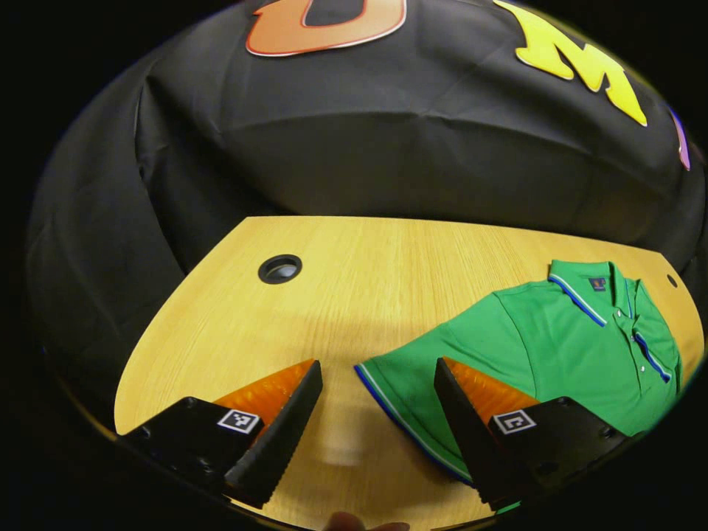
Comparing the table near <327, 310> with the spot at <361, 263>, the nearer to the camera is the table near <327, 310>.
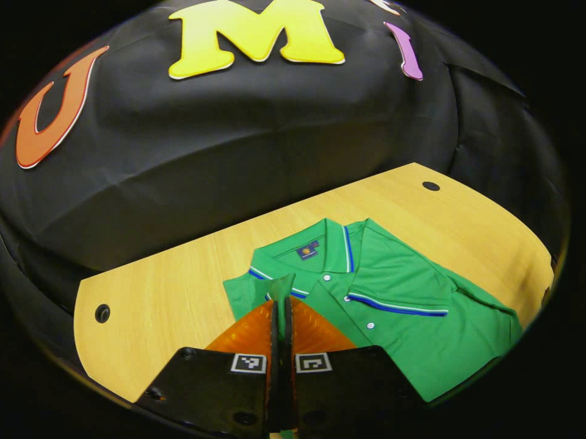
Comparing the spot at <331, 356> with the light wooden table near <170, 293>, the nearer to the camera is the spot at <331, 356>.
